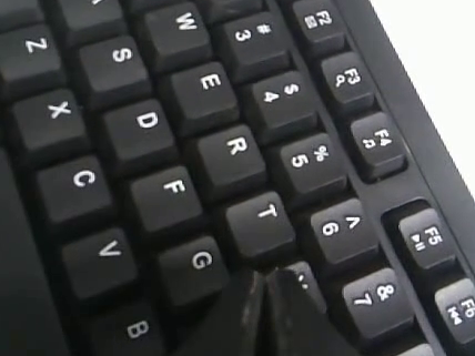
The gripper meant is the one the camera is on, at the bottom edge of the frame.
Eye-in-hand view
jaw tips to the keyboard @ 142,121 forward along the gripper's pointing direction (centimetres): 3.2
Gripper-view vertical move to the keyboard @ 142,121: up
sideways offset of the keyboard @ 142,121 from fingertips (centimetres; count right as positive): -3.0
